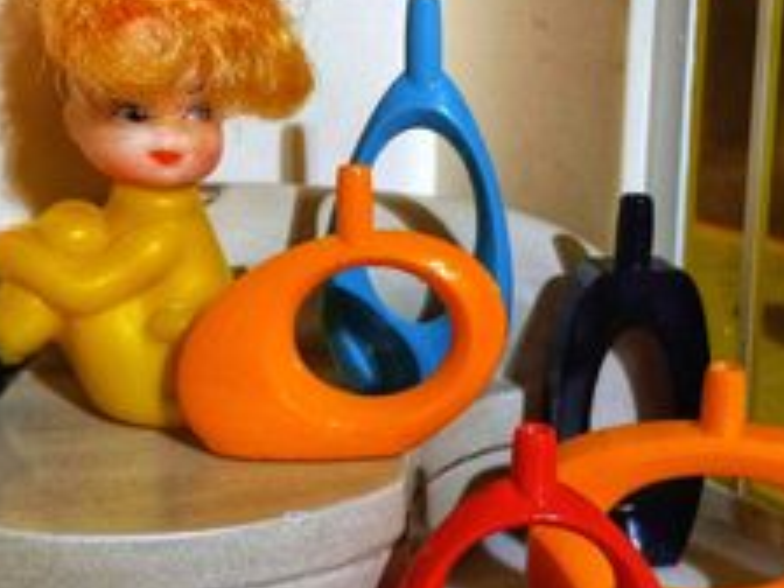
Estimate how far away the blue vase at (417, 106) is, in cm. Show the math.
Edge pixels: (417, 0), (417, 384)
Physical size ≈ 6.0 cm
Apparent size = 384 - 0 = 384 px
Focal length ≈ 1350 px
Distance from the camera = focal length × physical size / apparent size = 1350 × 6.0 / 384 = 21.1 cm
